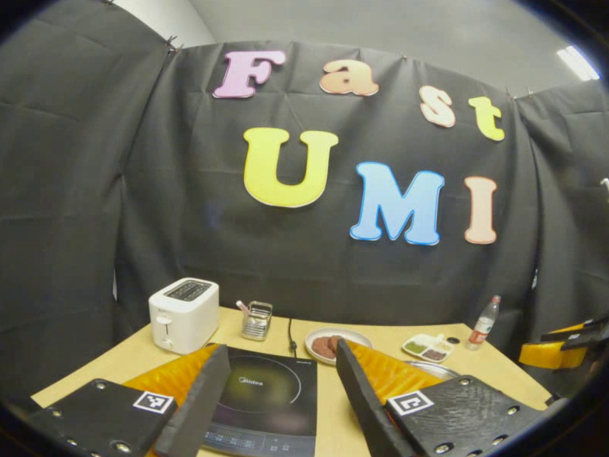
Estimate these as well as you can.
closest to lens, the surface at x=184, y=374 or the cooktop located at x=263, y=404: the surface at x=184, y=374
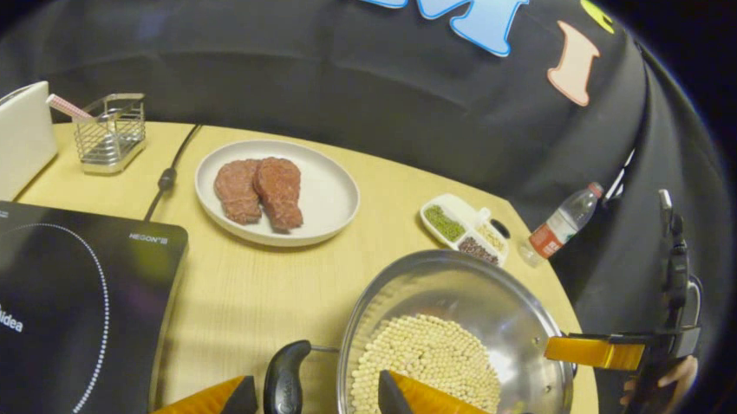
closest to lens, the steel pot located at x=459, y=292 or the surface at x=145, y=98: the steel pot located at x=459, y=292
